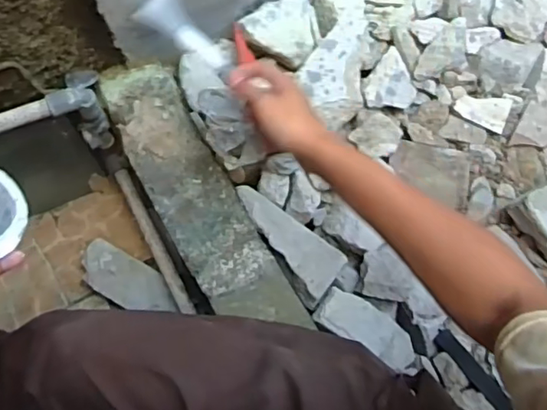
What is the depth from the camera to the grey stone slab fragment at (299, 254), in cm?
77.3
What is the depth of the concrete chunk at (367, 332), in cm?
76.1
